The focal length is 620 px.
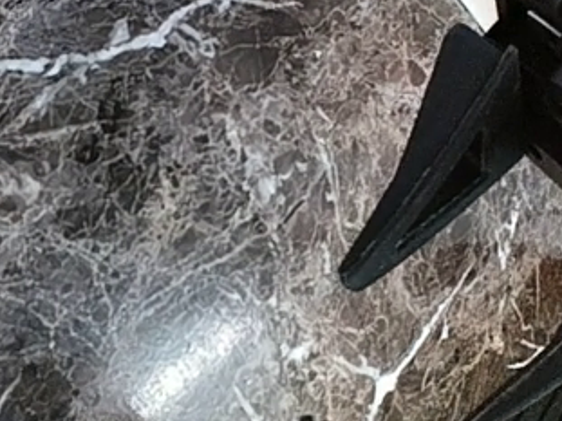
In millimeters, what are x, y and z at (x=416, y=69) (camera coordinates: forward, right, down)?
(360, 83, -82)

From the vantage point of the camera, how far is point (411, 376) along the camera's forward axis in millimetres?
344

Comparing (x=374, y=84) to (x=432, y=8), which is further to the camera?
(x=432, y=8)

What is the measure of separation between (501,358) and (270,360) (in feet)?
0.662

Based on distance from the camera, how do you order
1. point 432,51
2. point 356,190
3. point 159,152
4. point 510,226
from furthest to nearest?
point 510,226 → point 432,51 → point 356,190 → point 159,152

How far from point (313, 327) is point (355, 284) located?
0.120 meters

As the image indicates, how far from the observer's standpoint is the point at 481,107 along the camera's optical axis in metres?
0.158

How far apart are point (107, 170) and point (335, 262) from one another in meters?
0.127

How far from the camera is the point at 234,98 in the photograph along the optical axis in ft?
0.905

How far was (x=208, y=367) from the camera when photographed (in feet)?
0.862

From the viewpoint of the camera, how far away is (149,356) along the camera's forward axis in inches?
9.66

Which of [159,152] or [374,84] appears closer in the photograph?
[159,152]

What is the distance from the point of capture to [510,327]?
16.26 inches

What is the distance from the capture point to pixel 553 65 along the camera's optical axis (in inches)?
5.86

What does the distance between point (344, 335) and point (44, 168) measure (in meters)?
0.171

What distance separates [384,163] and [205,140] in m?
0.114

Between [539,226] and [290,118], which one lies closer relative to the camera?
[290,118]

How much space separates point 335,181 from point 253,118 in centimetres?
5.7

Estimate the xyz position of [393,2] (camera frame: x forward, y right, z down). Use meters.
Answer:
(0.351, 0.069, -0.120)

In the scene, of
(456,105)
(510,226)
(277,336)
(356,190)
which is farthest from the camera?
(510,226)

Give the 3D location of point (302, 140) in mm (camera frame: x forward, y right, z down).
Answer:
(300, 11, -34)

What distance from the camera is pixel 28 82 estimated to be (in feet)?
0.711

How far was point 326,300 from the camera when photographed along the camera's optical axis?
0.305 meters
